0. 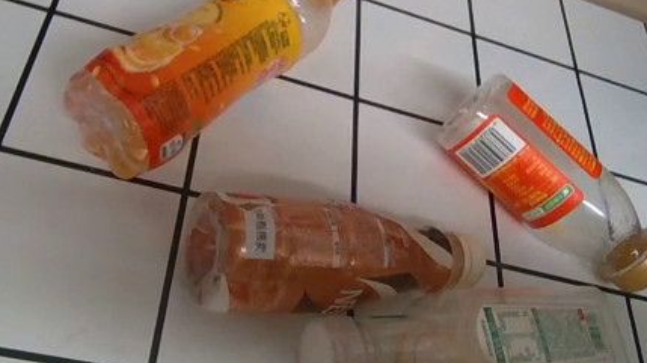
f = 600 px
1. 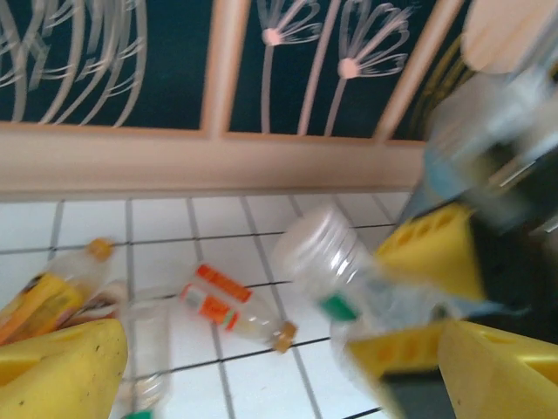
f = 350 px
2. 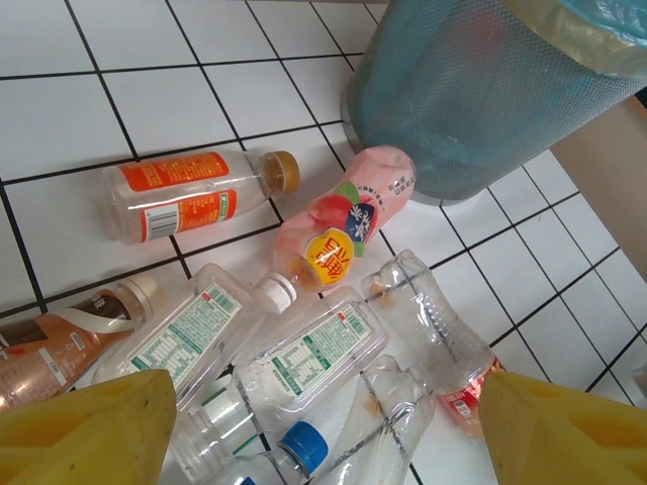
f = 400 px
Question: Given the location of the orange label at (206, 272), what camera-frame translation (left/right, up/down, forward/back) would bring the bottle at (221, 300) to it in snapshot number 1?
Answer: left 2.4 cm, up 3.0 cm, forward 2.3 cm

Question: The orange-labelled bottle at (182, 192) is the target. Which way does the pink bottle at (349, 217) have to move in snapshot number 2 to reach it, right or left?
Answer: left

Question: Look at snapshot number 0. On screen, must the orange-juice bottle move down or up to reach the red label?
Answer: down

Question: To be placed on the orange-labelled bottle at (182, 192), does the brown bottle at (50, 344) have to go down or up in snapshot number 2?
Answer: up

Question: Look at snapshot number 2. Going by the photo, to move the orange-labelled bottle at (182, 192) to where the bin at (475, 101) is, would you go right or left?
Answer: right

